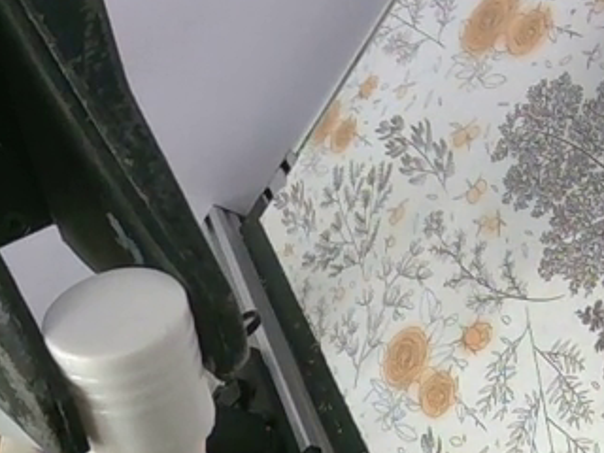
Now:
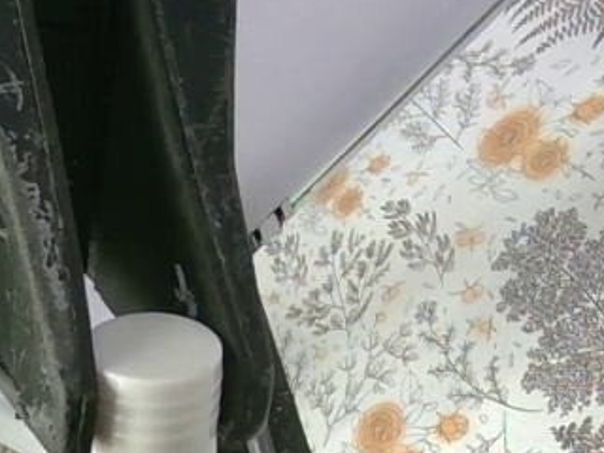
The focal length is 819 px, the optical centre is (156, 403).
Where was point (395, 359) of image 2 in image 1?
[410, 281]
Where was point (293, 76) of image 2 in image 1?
[269, 22]
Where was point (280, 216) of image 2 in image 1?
[285, 168]
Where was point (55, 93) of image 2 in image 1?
moved
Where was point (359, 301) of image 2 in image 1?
[368, 231]
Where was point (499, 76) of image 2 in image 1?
out of view
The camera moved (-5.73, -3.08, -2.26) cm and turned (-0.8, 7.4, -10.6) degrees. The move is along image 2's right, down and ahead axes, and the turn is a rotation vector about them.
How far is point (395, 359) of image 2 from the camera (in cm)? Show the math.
Same point in image 1: (410, 281)
Lens distortion: small
With the camera's turn undone = (410, 281) rotated by (0.8, -7.4, 10.6) degrees = (317, 311)
Disparity in x = 317 − 395 = -78 px
Pixels from centre = 317 − 156 = 161 px
Depth = (focal length × move right − pixels from centre × move ahead) / disparity = (819 × (-5.73) − 161 × (-2.26)) / (-78) = (-4692.87 − (-363.86)) / (-78) = -4329.01 / (-78) = 55.5 cm
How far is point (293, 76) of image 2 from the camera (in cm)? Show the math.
Same point in image 1: (269, 22)
Lens distortion: small
With the camera's turn undone = (269, 22) rotated by (0.8, -7.4, 10.6) degrees = (232, 31)
Disparity in x = 232 − 293 = -61 px
Pixels from centre = 232 − 156 = 76 px
Depth = (focal length × move right − pixels from centre × move ahead) / disparity = (819 × (-5.73) − 76 × (-2.26)) / (-61) = (-4692.87 − (-171.76)) / (-61) = -4521.11 / (-61) = 74.1 cm
